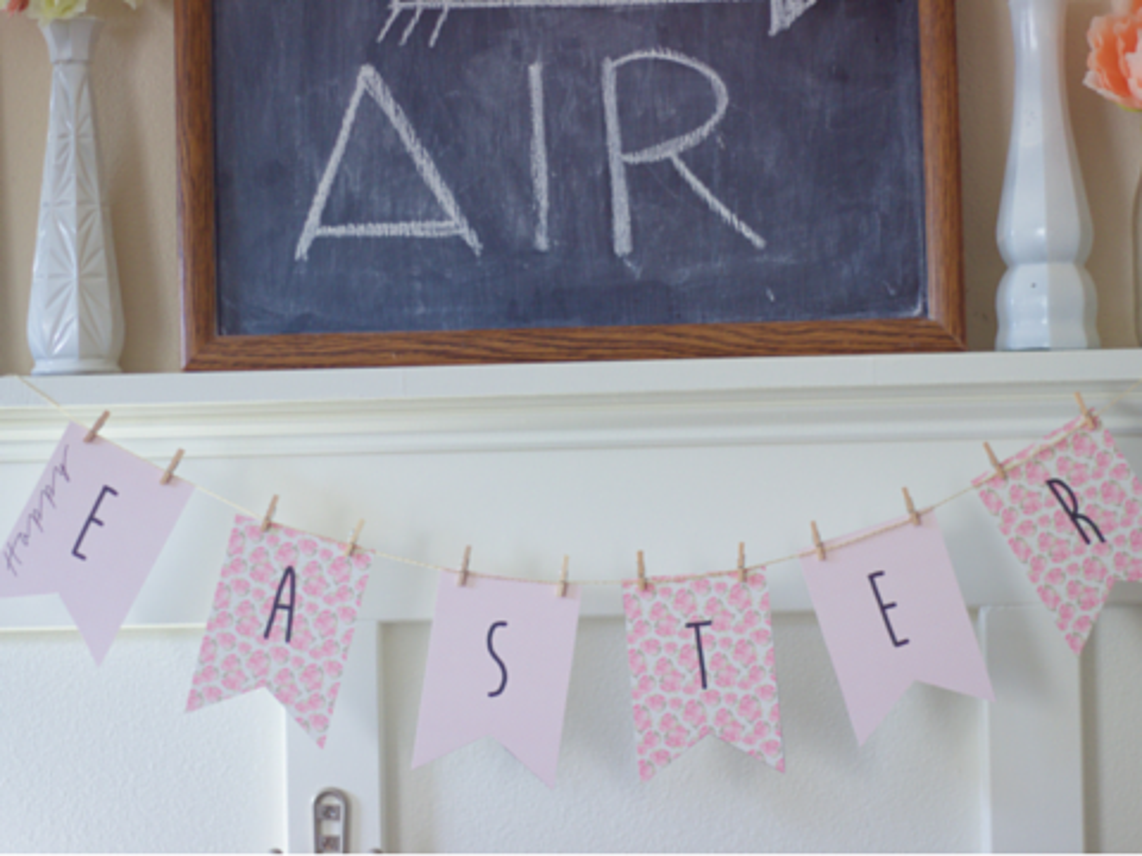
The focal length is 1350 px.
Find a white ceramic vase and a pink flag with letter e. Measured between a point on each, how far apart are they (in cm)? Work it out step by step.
White ceramic vase: at (72, 222), depth: about 91.8 cm
Pink flag with letter e: at (893, 619), depth: about 87.7 cm
Gap across the image: about 60.7 cm
Depth gap = 91.8 - 87.7 = 4.1 cm
Distance = sqrt(gap across the image^2 + depth gap^2) = sqrt(60.7^2 + 4.1^2) = 60.8 cm
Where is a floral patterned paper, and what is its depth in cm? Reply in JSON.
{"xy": [310, 628], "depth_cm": 89.0}
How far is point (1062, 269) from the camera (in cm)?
88.5
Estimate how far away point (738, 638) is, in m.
0.88
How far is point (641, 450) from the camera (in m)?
0.93
